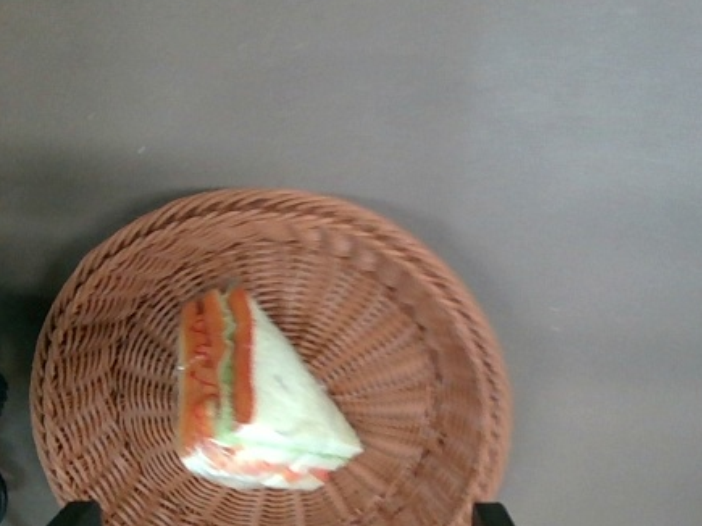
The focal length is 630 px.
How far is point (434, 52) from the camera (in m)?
0.373
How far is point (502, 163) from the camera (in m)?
0.391
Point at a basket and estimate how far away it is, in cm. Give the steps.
Position in the image: (383, 321)
Edges: (33, 405), (509, 405)
Span in the image = 509 - 33 = 476 px
Real span ≈ 28.9 cm
Distance from the camera = focal length * real span / span in the image = 630 * 28.9 / 476 = 38.2 cm
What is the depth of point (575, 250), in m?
0.406
